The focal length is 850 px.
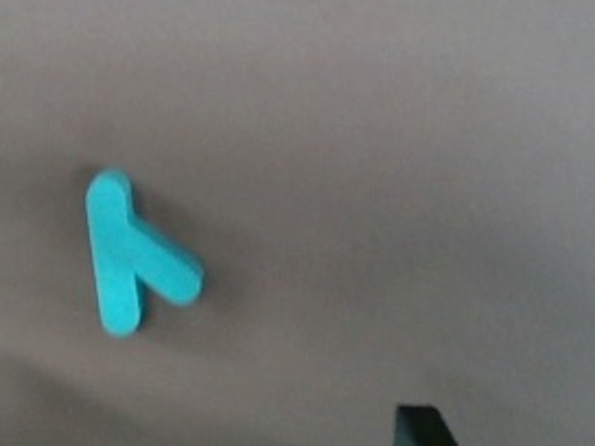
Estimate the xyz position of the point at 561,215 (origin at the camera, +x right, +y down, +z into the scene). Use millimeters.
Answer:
(57, -2, 193)

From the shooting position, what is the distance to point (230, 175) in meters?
0.18

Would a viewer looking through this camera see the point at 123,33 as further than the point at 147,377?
No

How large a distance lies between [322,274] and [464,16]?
0.209 feet

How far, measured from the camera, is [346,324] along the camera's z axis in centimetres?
19.7

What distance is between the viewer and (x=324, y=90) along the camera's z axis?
0.18 meters

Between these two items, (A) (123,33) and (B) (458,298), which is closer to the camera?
(A) (123,33)

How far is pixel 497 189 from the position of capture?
0.19m

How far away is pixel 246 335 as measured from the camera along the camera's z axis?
19.6 centimetres

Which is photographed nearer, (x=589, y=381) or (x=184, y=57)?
(x=184, y=57)

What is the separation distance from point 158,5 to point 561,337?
117mm

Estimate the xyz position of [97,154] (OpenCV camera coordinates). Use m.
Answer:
(-0.043, -0.015, 0.179)

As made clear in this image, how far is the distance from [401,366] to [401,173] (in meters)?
0.04

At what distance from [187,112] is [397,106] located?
0.04 m

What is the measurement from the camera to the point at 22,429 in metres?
0.20

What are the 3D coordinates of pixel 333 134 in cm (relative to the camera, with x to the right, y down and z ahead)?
(0.7, -1.9, 18.3)

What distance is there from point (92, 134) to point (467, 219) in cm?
8.4

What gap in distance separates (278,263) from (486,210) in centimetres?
4.7

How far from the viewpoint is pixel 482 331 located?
0.20 metres

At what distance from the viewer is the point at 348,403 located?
0.667 ft

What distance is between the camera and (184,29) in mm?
172
